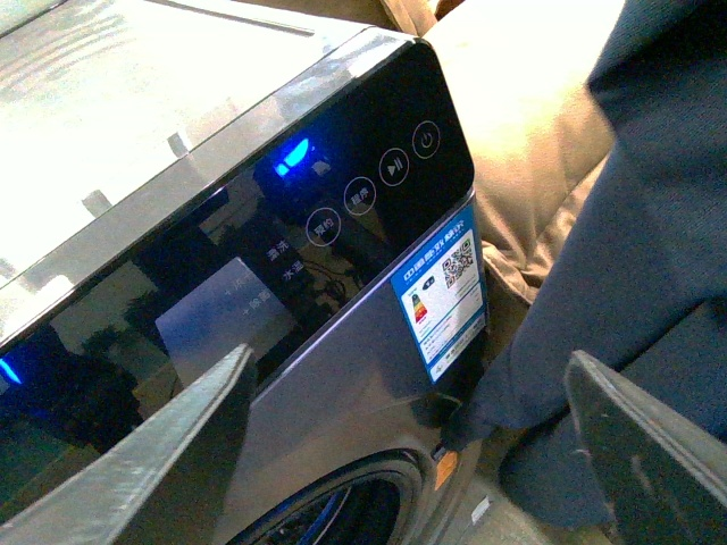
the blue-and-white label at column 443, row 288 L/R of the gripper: Right
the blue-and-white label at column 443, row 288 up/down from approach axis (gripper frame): Down by 83 millimetres
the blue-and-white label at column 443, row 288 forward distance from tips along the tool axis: 169 millimetres
